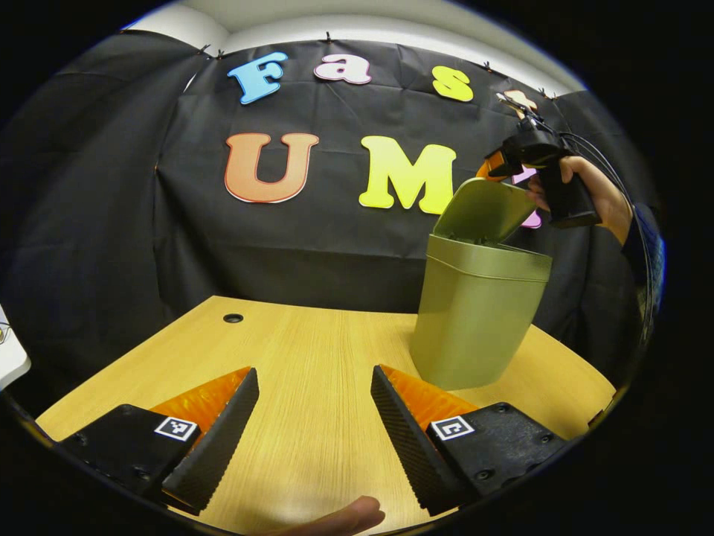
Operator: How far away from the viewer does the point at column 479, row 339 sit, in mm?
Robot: Depth: 307 mm.
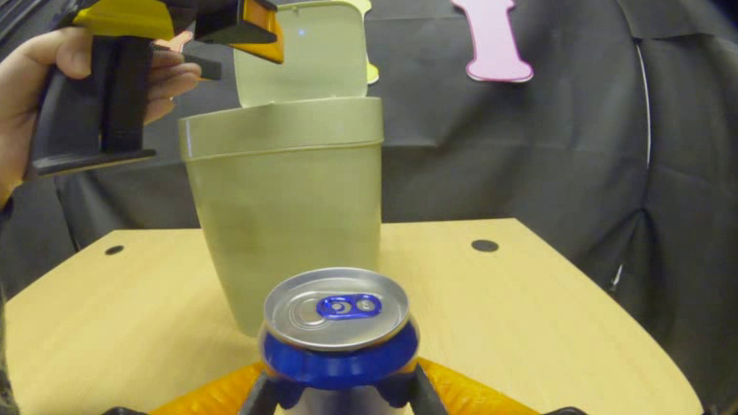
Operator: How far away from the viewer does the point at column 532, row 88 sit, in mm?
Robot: Depth: 608 mm.
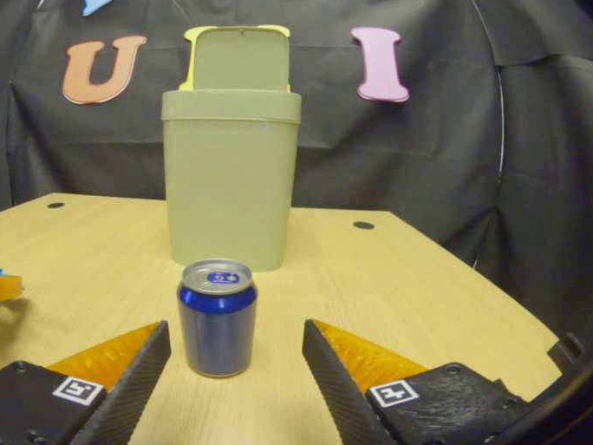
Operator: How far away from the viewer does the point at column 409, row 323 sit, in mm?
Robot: Depth: 317 mm.
